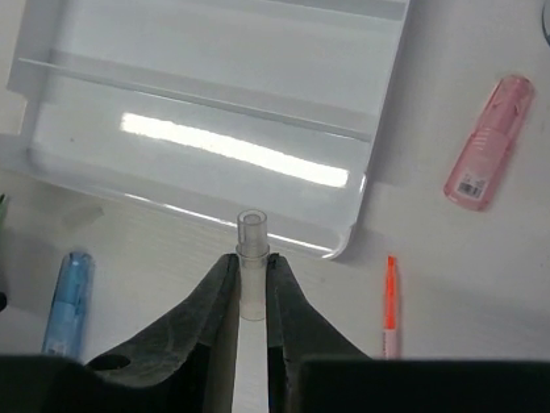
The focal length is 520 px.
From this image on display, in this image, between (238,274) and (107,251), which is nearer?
(238,274)

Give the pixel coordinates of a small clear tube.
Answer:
(253,234)

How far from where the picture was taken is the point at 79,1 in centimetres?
39.1

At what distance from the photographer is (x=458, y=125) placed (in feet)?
1.063

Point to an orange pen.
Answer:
(390, 304)

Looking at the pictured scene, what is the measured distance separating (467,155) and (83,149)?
10.70 inches

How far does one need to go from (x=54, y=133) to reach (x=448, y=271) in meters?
0.302

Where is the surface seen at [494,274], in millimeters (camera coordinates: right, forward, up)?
(134, 317, -42)

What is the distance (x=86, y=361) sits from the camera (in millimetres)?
384

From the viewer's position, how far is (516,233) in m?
0.314

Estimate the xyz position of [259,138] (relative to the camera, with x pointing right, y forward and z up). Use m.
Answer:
(-0.010, 0.354, 0.046)

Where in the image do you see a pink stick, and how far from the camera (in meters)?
[488,140], 0.309 meters

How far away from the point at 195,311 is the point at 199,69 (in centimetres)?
29.4

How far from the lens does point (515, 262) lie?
1.030 ft

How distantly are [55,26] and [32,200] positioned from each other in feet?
0.443

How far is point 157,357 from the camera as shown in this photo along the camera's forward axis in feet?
0.252

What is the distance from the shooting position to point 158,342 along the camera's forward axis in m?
0.084

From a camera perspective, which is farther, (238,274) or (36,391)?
(238,274)

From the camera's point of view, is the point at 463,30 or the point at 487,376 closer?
the point at 487,376

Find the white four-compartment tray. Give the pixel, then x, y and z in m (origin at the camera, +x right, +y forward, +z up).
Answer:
(223, 61), at (-0.037, 0.362, 0.102)

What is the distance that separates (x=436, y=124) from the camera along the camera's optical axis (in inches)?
12.88
